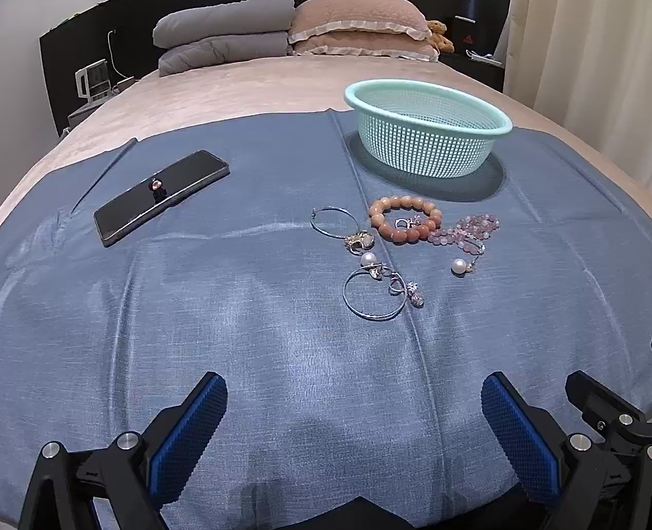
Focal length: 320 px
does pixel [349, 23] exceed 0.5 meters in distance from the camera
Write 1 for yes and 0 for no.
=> 1
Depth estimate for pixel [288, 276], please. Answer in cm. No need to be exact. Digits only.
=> 23
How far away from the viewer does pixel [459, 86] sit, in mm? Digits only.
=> 791
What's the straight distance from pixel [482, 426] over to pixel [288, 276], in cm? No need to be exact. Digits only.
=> 17
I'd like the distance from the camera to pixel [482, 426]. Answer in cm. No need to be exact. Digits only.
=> 15
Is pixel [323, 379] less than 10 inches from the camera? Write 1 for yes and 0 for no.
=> 1
